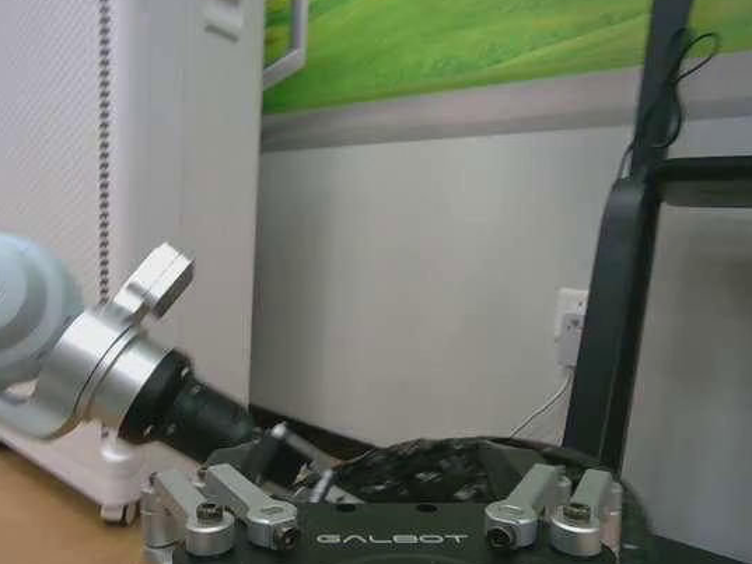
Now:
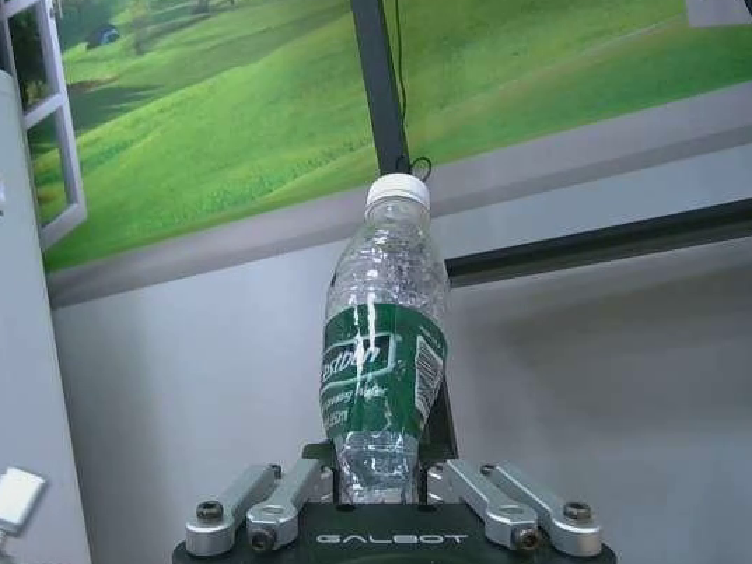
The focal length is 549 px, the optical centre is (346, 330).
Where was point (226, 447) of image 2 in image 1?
[387, 320]
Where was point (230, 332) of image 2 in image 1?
[419, 208]
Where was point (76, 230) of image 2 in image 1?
[291, 77]
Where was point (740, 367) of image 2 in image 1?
out of view
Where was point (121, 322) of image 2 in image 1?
[315, 177]
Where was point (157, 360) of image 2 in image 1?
[341, 221]
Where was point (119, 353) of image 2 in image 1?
[307, 207]
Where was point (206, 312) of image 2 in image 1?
[400, 183]
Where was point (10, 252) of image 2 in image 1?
[237, 82]
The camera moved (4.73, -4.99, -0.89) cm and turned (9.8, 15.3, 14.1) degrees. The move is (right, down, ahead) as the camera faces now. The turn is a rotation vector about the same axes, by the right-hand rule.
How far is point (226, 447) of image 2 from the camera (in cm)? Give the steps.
Same point in image 1: (387, 320)
Lens distortion: small
With the camera's turn undone = (387, 320) rotated by (-9.8, -15.3, -14.1) degrees = (248, 423)
Shift in y = 423 - 447 = -24 px
Pixels from centre = 423 - 330 = 93 px
Depth = (focal length * move down - pixels from centre * move ahead) / shift = (549 * (-4.99) - 93 * (-0.89)) / (-24) = (-2739.51 - (-82.77)) / (-24) = -2656.74 / (-24) = 110.7 cm
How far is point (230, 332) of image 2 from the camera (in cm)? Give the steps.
Same point in image 1: (419, 208)
Lens distortion: small
With the camera's turn undone = (419, 208) rotated by (-9.8, -15.3, -14.1) degrees = (253, 307)
Shift in y = 307 - 332 = -25 px
Pixels from centre = 307 - 330 = -23 px
Depth = (focal length * move down - pixels from centre * move ahead) / shift = (549 * (-4.99) - (-23) * (-0.89)) / (-25) = (-2739.51 - 20.47) / (-25) = -2759.98 / (-25) = 110.4 cm
